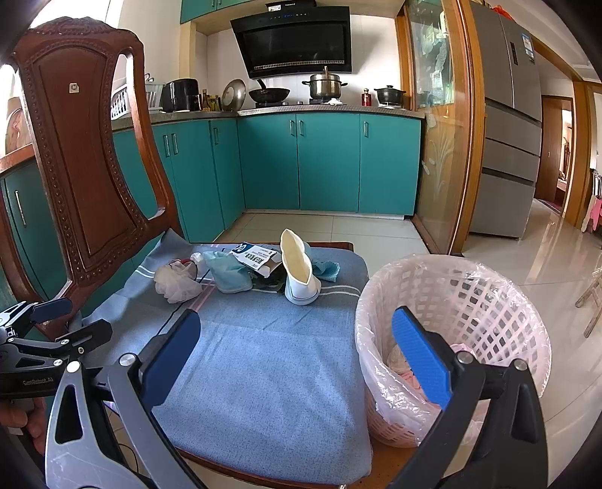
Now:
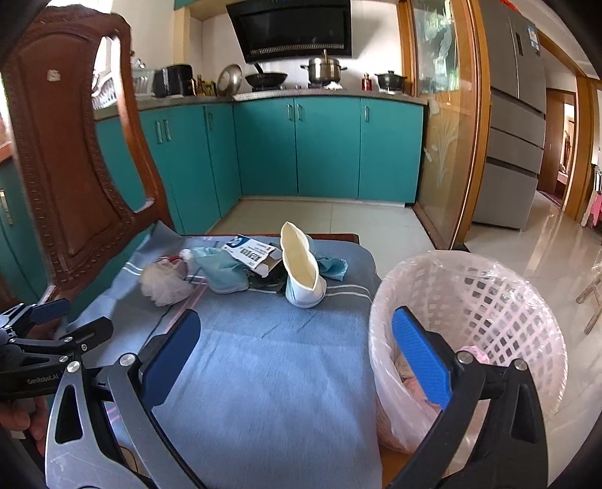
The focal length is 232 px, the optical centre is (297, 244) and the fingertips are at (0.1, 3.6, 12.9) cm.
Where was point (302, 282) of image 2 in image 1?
[297, 278]
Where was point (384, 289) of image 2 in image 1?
[370, 286]
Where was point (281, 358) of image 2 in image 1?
[279, 347]
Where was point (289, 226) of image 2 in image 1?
[288, 232]
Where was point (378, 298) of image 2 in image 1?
[365, 293]
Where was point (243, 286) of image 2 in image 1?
[247, 287]
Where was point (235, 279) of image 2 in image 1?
[240, 280]
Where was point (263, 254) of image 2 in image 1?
[265, 257]
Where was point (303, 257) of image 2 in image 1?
[300, 259]
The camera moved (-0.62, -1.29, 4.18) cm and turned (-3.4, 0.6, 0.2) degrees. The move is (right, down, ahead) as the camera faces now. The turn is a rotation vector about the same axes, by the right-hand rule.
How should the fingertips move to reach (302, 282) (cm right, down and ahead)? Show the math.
Match in image 1: (297, 278)
Lens distortion: small
Without the rotation = (297, 278) rotated by (3.4, -0.6, -0.2) degrees = (295, 264)
Disparity in y = 264 - 282 = -18 px
Pixels from centre = 264 - 244 = 20 px
Depth = (focal length * move down - pixels from centre * move ahead) / disparity = (232 * (-1.29) - 20 * 4.18) / (-18) = (-299.28 - 83.6) / (-18) = -382.88 / (-18) = 21.3 cm
Right of the camera = (x - centre x) * depth / focal length = (302 - 297) * 21.3 / 232 = 0.5 cm
Down from the camera = (y - centre y) * depth / focal length = (282 - 244) * 21.3 / 232 = 3.5 cm
From the fingertips = (right, down, depth) - fingertips = (0.5, 3.5, 21.3) - (0.1, 3.6, 12.9) = (0.4, -0.1, 8.4) cm
Between the fingers? no
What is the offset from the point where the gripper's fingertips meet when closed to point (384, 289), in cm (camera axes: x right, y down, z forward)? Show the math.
Match in image 1: (370, 286)
Lens distortion: too large to triangulate
Depth ~ 23.6 cm
Right of the camera ~ 9.4 cm
Down from the camera ~ 4.9 cm
From the fingertips = (right, down, depth) - fingertips = (9.4, 4.9, 23.6) - (0.1, 3.6, 12.9) = (9.3, 1.3, 10.7) cm
Between the fingers? no
